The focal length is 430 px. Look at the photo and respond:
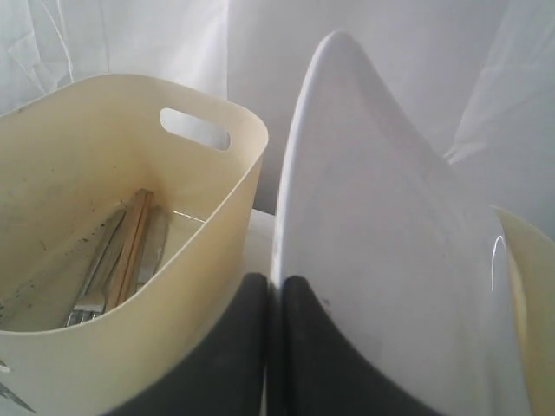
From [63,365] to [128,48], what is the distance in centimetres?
37.2

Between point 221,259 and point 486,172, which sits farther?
point 486,172

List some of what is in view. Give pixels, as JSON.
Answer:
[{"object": "plate", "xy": [373, 217]}]

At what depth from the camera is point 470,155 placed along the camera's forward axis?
0.435 meters

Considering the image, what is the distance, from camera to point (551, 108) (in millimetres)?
388

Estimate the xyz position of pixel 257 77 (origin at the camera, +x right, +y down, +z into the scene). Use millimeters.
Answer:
(-19, -117, 450)

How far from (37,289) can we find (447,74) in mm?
408

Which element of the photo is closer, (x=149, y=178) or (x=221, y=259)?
(x=221, y=259)

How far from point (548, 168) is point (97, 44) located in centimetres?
50.3

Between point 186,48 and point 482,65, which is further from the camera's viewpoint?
point 186,48

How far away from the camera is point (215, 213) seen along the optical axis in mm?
273

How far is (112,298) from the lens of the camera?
1.209 feet

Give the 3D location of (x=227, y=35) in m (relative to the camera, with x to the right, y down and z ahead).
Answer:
(-0.049, -0.155, 0.432)

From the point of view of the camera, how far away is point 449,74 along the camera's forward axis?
1.289 ft

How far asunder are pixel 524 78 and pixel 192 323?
0.349m

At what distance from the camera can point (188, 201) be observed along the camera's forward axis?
456mm

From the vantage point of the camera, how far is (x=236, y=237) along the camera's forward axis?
1.191ft

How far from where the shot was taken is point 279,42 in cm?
42.0
